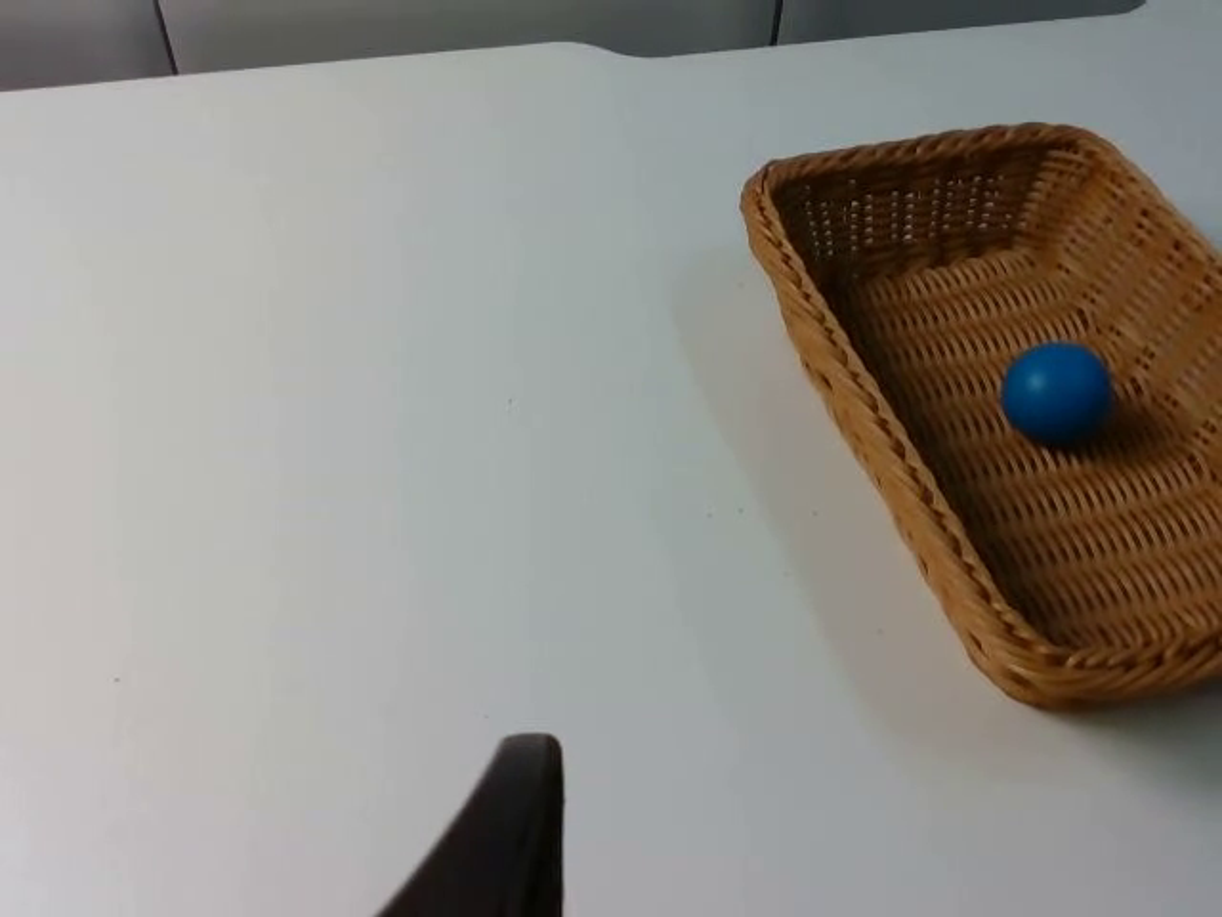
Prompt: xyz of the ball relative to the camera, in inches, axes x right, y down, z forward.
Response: (7.3, -1.4, 19.7)

